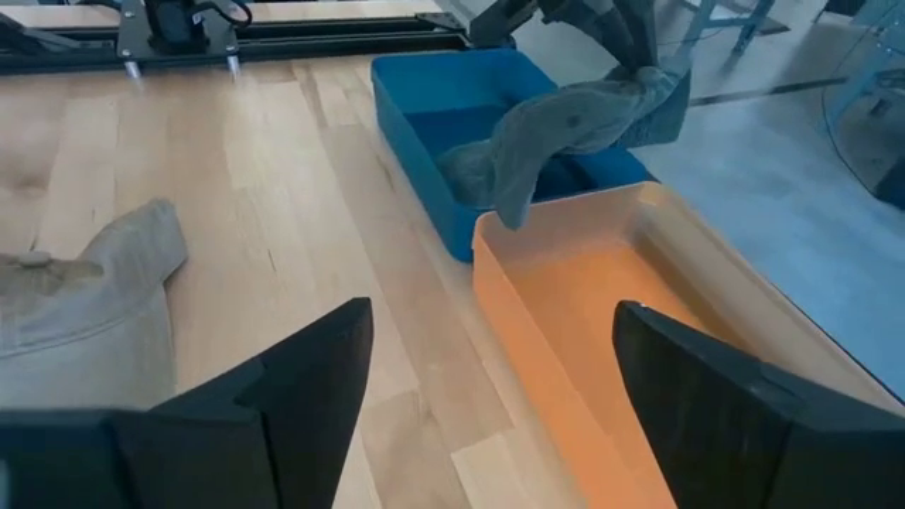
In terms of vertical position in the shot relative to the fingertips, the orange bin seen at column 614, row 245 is further up.
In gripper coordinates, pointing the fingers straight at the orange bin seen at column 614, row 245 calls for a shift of 13.9 centimeters to the right and 8.4 centimeters down.
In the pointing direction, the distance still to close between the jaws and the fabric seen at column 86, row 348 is 11.6 centimeters.
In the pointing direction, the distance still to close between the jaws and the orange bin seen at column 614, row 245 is 30.3 centimeters.
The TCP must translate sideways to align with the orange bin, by 13.9 centimeters to the right.
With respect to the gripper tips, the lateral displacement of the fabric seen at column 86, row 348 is 20.7 centimeters to the left.
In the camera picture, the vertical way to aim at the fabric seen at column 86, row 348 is down.
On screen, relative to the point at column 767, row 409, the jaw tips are higher.
